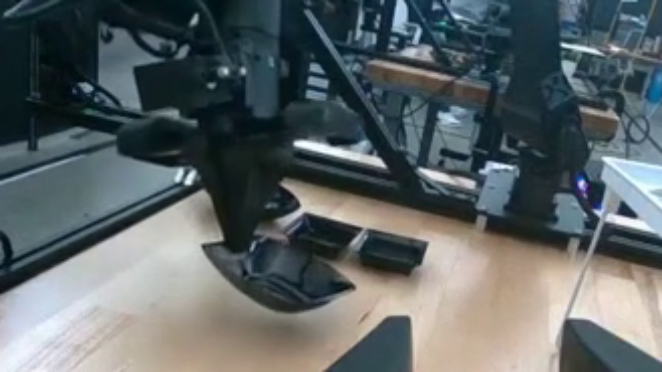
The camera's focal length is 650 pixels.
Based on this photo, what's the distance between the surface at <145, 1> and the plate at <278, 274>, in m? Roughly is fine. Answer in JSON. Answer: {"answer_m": 0.20}
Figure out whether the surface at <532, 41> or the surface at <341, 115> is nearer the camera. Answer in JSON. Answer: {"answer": "surface at <341, 115>"}
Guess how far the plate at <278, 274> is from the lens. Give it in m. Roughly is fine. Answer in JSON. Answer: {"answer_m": 0.46}
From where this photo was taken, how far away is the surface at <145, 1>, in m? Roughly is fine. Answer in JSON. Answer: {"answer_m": 0.47}
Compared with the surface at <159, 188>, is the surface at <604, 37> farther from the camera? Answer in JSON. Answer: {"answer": true}
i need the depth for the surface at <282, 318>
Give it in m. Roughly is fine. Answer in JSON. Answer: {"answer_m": 0.48}
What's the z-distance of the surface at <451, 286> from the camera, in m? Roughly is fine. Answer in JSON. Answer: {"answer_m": 0.58}
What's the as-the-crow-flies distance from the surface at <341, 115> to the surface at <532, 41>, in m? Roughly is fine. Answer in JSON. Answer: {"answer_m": 0.30}
